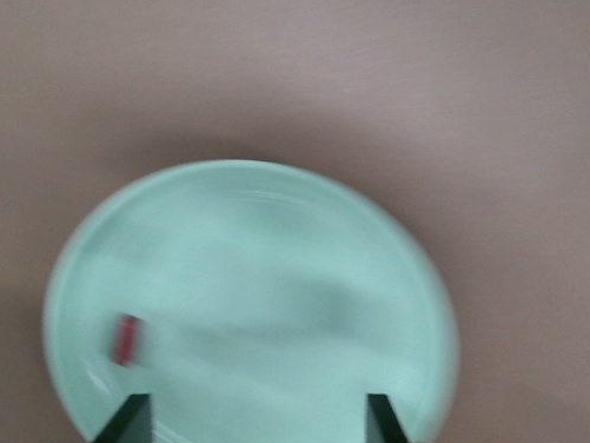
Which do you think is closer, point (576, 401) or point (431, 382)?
point (431, 382)

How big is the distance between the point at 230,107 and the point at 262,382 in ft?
0.47

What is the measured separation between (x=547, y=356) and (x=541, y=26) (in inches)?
6.35

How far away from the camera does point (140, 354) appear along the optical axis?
0.789ft

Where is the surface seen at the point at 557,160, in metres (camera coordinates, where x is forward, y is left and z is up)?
(0.214, -0.122, 0.028)

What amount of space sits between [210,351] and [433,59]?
18.0 centimetres

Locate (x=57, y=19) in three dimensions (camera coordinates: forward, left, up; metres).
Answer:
(0.210, 0.110, 0.093)

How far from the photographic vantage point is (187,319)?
236 mm

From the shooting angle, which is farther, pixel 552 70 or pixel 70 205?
pixel 70 205

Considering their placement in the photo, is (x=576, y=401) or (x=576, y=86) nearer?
(x=576, y=86)

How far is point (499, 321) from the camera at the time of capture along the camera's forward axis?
0.768ft

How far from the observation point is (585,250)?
223 millimetres

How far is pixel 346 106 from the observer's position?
0.21 m

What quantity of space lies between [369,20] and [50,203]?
179 mm

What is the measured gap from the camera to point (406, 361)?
227 millimetres

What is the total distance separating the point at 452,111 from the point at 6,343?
26.8 centimetres

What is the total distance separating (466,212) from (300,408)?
0.13 metres

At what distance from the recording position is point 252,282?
0.23 meters

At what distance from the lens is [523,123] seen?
8.30 inches

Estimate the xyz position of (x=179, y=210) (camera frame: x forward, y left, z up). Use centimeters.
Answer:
(21.5, 5.5, 0.5)

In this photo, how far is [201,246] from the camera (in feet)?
0.74
